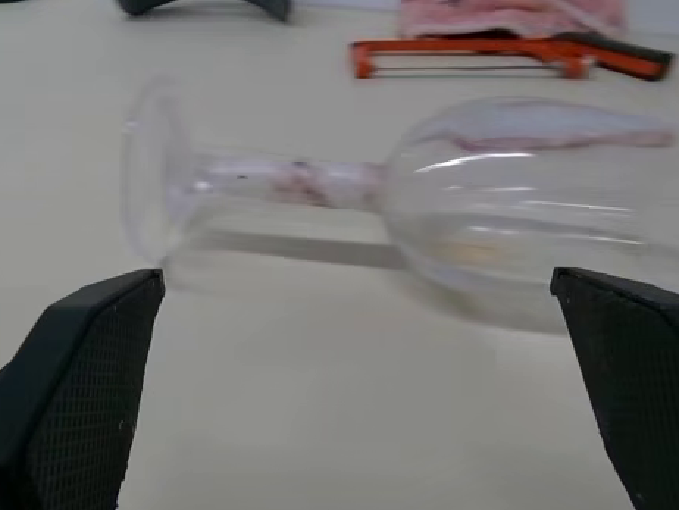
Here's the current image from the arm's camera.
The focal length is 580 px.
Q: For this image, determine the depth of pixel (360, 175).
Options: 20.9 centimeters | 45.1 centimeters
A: 20.9 centimeters
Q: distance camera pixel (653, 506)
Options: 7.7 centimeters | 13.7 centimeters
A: 7.7 centimeters
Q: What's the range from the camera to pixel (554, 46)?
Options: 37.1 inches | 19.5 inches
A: 19.5 inches
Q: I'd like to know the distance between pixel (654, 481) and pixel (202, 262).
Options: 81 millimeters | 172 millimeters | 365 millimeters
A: 172 millimeters
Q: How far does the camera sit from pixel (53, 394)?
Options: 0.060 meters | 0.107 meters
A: 0.060 meters
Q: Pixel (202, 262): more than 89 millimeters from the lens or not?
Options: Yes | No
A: Yes
